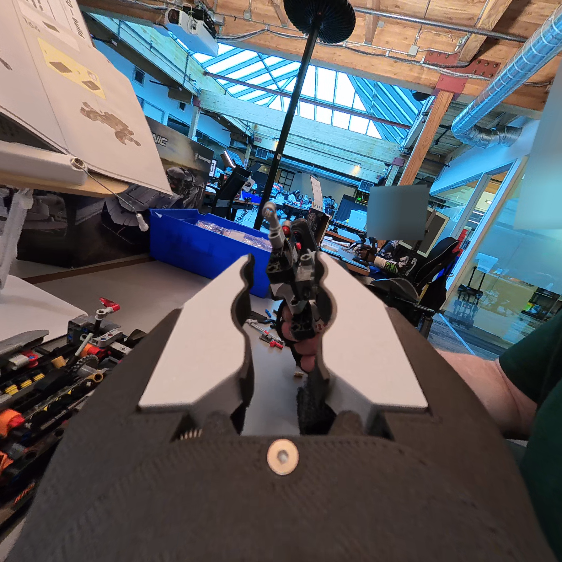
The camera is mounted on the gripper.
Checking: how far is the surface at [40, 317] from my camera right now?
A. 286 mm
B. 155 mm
A
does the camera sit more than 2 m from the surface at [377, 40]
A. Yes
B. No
A
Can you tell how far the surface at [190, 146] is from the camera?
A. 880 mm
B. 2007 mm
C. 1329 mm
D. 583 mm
D
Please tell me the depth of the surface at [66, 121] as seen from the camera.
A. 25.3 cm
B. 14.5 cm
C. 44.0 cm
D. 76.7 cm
A
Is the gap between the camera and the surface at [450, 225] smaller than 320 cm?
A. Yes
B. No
B
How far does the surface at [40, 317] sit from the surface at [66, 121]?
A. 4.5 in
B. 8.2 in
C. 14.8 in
B
